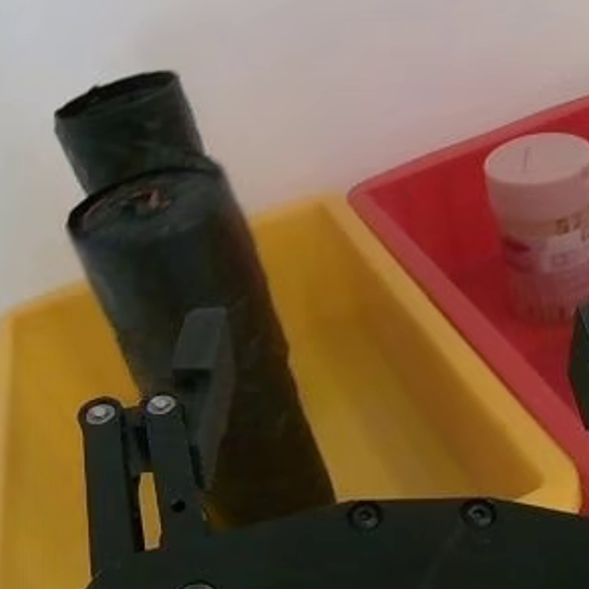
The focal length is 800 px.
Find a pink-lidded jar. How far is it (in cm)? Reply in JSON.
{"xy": [541, 177], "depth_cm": 37.2}
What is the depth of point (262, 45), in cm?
41.1
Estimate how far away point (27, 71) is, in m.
0.370
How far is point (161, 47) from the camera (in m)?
0.390
